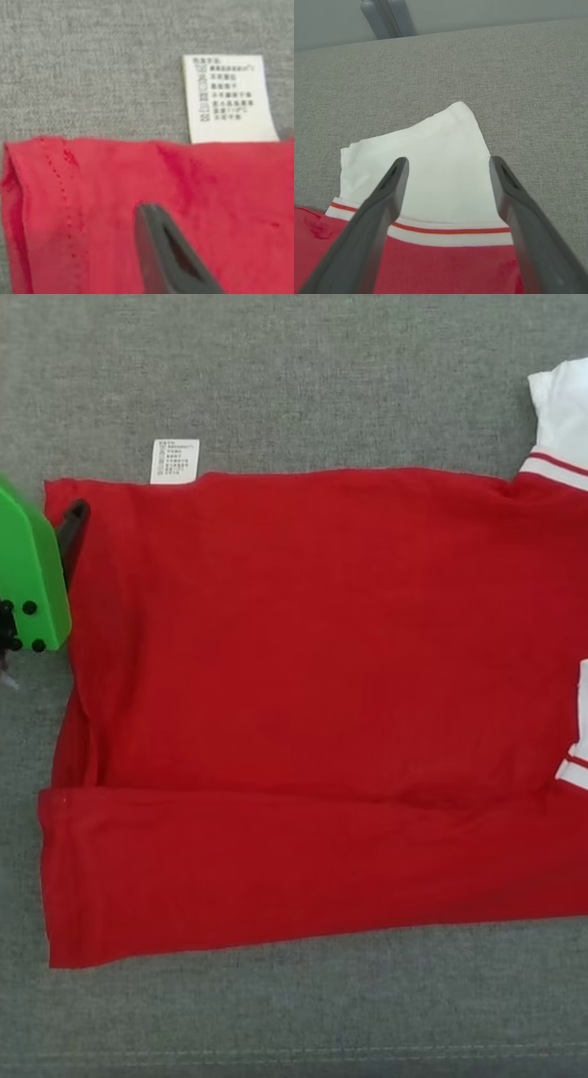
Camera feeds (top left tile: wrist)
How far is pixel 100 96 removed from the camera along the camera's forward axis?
14.4 cm

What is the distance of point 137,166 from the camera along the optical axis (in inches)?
5.47

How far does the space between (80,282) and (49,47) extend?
7.0cm

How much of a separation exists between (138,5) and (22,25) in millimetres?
38

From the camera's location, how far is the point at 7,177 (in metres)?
0.124

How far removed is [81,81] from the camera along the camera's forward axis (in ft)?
0.469

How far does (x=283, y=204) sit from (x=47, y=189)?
70 millimetres

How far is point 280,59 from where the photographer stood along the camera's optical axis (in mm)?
170

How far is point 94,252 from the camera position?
0.127 m

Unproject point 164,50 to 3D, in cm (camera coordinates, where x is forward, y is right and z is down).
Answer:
(15.6, 0.5, -3.0)

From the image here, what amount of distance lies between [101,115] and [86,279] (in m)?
0.048

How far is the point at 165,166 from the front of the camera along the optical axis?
0.467ft

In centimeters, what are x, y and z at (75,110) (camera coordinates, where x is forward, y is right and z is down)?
(13.9, -2.1, -1.1)

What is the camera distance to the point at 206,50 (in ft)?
0.531

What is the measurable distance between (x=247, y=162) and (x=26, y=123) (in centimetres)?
6.6

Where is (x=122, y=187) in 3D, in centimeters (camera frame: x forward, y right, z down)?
(13.5, -0.7, 1.1)

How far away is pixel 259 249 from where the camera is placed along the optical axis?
0.145 meters
